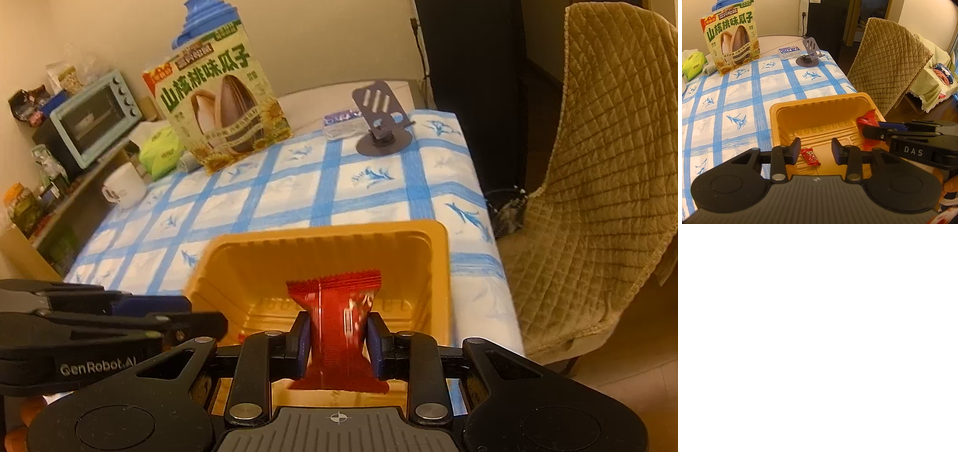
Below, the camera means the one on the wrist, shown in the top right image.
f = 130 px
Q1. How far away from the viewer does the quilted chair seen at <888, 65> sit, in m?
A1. approximately 0.606 m

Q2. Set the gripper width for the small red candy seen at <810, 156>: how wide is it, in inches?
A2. approximately 0.9 in

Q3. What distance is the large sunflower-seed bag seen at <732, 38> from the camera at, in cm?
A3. approximately 32.3 cm

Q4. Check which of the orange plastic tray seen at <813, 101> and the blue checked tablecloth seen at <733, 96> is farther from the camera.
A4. the blue checked tablecloth

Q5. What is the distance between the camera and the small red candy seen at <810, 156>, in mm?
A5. approximately 227 mm

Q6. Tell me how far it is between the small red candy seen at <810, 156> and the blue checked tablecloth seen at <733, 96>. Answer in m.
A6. approximately 0.283 m

